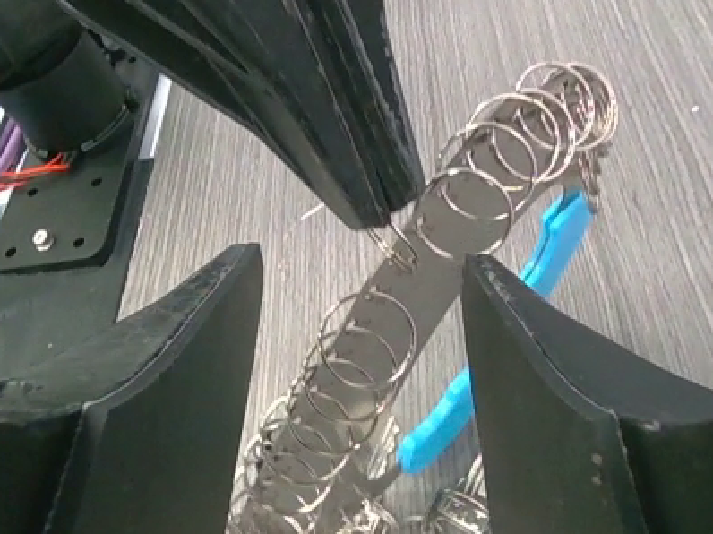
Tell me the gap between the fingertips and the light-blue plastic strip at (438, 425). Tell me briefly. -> The light-blue plastic strip at (438, 425) is 10.9 cm away.
